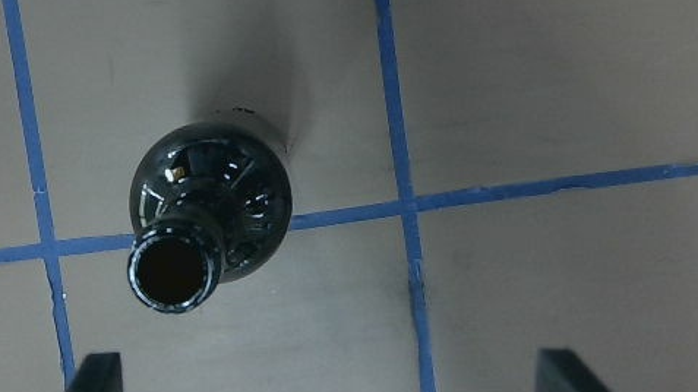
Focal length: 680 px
the bottle seen at (211, 187) side-to-side offset from the fingertips = Left: 3.6 cm.
forward distance from the jaw tips along the approach axis to the bottle seen at (211, 187) = 11.1 cm.
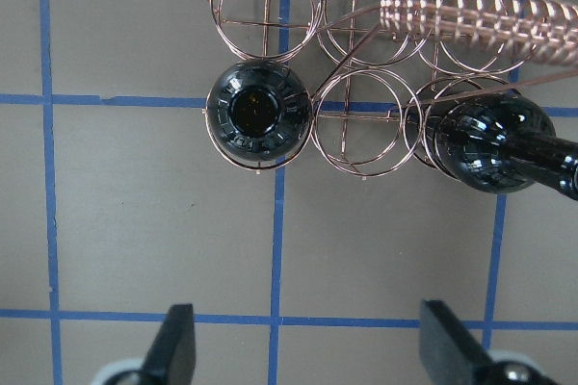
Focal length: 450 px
the bottle seen at (257, 106) side-to-side offset from the fingertips = Left: 1.9 cm.
forward distance from the jaw tips along the approach axis to the bottle seen at (257, 106) = 5.7 cm.
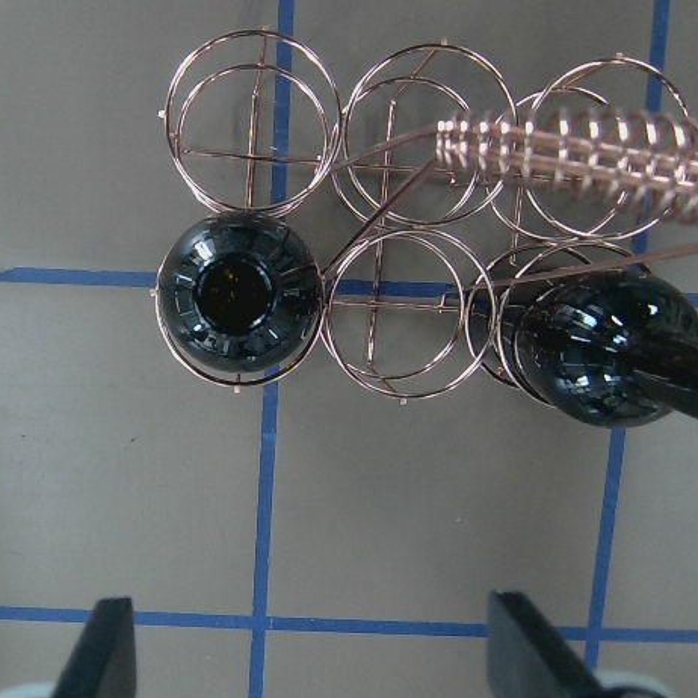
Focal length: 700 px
the bottle seen at (612, 348) side-to-side offset from the fingertips = Right: 13.4 cm.
forward distance from the jaw tips along the approach axis to the bottle seen at (612, 348) = 13.1 cm.
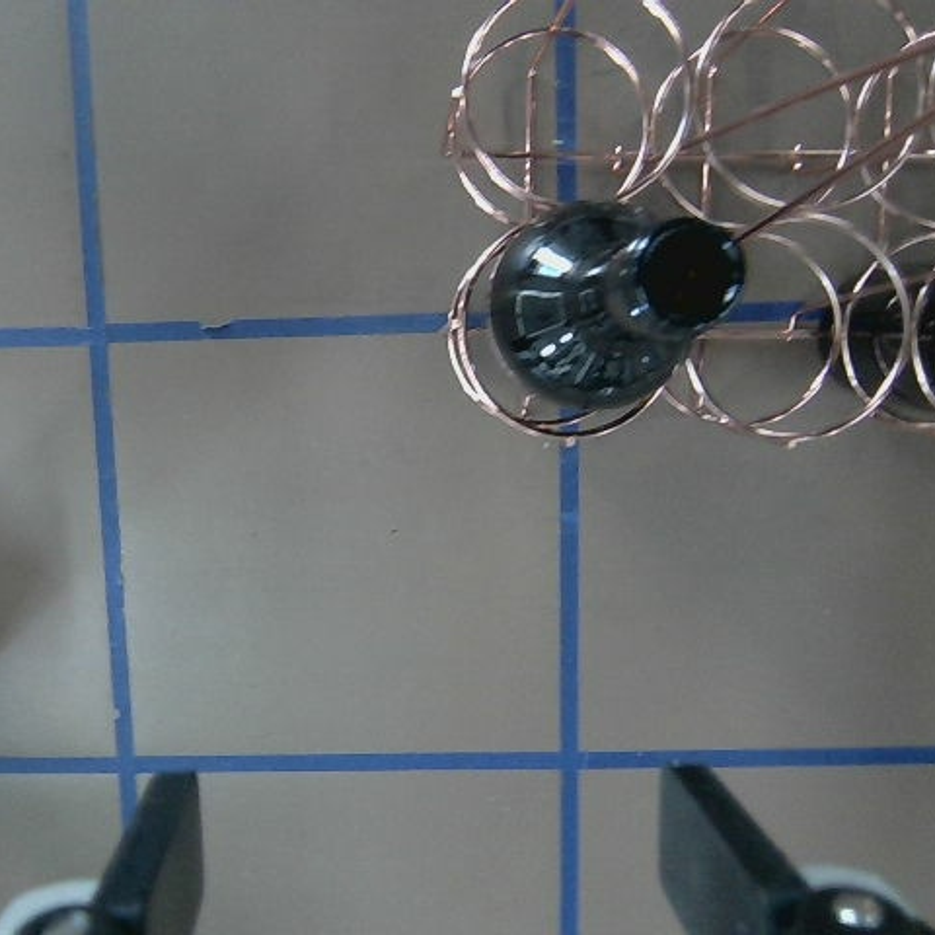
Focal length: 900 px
the bottle seen at (608, 291) side-to-side offset from the fingertips = Right: 5.1 cm.
forward distance from the jaw tips along the approach axis to the bottle seen at (608, 291) = 7.7 cm.
